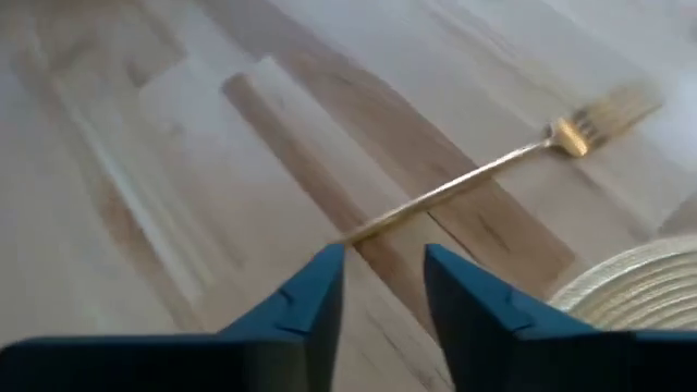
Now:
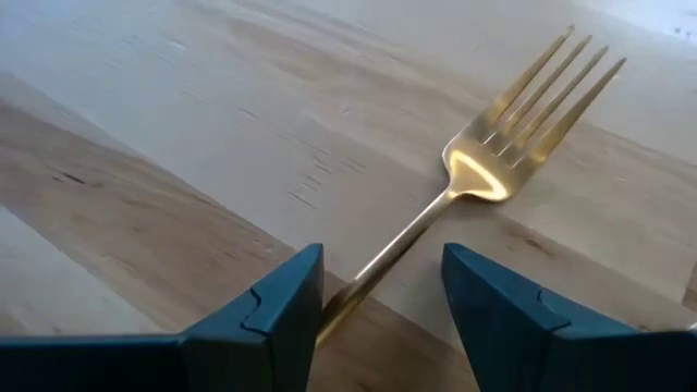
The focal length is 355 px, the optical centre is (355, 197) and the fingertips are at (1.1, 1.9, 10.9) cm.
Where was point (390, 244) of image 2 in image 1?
[501, 160]
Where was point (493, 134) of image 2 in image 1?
[583, 122]
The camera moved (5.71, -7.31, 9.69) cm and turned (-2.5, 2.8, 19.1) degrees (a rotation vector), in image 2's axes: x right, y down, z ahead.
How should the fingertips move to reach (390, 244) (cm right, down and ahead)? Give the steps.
Same point in image 1: (501, 160)
Lens distortion: small
Without the rotation = (501, 160) rotated by (2.5, -2.8, -19.1) degrees = (460, 103)
Parallax in y = 103 - 244 = -141 px
Pixels from centre = 103 - 197 = -94 px
Depth = (focal length * move down - pixels from centre * move ahead) / parallax = (355 * (-7.31) - (-94) * 9.69) / (-141) = (-2595.05 - (-910.86)) / (-141) = -1684.19 / (-141) = 11.9 cm
Right of the camera = (x - centre x) * depth / focal length = (390 - 355) * 11.9 / 355 = 1.2 cm
Down from the camera = (y - centre y) * depth / focal length = (244 - 197) * 11.9 / 355 = 1.6 cm
Offset = (right, down, depth) - fingertips = (1.2, 1.6, 11.9) - (1.1, 1.9, 10.9) = (0.1, -0.3, 1.0) cm
Would the fingertips close on that exact spot? maybe
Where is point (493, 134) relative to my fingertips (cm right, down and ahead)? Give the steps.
Same point in image 1: (583, 122)
Lens distortion: small
Without the rotation = (583, 122) rotated by (2.5, -2.8, -19.1) degrees = (524, 41)
Parallax in y = 41 - 134 = -93 px
Pixels from centre = 41 - 197 = -156 px
Depth = (focal length * move down - pixels from centre * move ahead) / parallax = (355 * (-7.31) - (-156) * 9.69) / (-93) = (-2595.05 - (-1511.64)) / (-93) = -1083.41 / (-93) = 11.6 cm
Right of the camera = (x - centre x) * depth / focal length = (493 - 355) * 11.6 / 355 = 4.5 cm
Down from the camera = (y - centre y) * depth / focal length = (134 - 197) * 11.6 / 355 = -2.1 cm
Offset = (right, down, depth) - fingertips = (4.5, -2.1, 11.6) - (1.1, 1.9, 10.9) = (3.4, -4.0, 0.7) cm
Would the fingertips close on that exact spot? no
